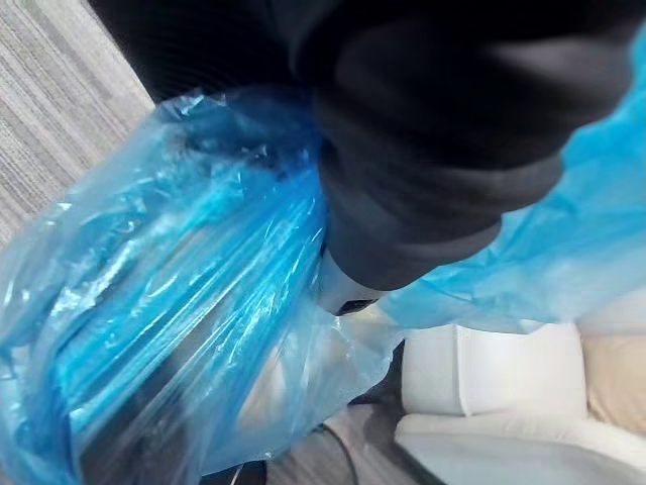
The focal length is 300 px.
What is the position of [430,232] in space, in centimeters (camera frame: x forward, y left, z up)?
(6.3, -2.0, 0.4)

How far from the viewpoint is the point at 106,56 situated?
2.227 ft

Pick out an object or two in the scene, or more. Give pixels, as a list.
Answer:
- bag (173, 303)

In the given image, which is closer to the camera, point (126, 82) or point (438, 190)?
point (438, 190)

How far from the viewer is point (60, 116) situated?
58.8 centimetres

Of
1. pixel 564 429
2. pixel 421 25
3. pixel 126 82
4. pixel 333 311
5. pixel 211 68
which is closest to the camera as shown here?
pixel 421 25

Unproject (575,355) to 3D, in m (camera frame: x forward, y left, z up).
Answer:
(0.797, -0.635, -0.267)

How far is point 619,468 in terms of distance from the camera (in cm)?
45.9

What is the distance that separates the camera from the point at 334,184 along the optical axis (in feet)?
0.22

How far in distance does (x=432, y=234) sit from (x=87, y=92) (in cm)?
83.8

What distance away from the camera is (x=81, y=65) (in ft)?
2.10

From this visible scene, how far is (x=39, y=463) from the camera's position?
0.374ft

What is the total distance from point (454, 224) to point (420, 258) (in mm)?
13

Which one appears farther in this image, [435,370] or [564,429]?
[435,370]

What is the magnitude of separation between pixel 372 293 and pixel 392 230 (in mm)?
34

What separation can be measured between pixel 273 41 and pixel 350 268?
2.19 inches

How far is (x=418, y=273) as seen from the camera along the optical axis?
0.08 m

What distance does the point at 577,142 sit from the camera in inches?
5.07
